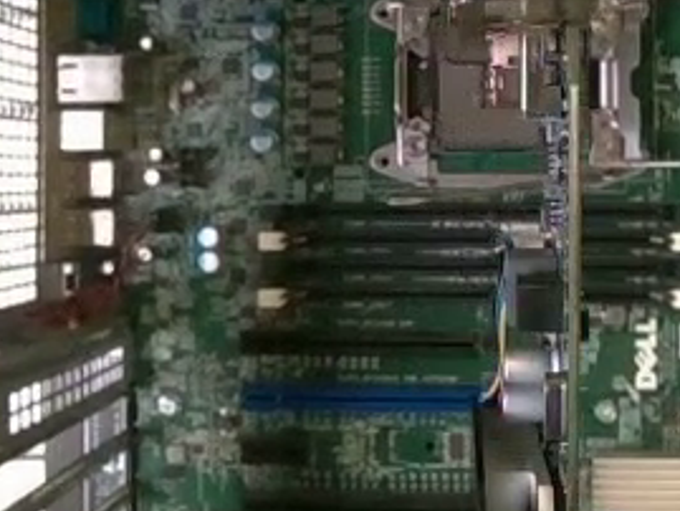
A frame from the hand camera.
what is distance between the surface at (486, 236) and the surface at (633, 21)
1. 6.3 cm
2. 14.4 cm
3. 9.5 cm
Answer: 3. 9.5 cm
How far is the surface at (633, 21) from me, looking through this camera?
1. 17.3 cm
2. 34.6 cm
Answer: 2. 34.6 cm
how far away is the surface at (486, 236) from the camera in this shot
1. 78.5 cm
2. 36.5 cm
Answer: 2. 36.5 cm
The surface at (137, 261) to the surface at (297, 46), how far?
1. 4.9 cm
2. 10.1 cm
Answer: 2. 10.1 cm
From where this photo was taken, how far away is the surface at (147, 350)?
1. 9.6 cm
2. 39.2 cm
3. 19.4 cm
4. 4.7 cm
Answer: 2. 39.2 cm
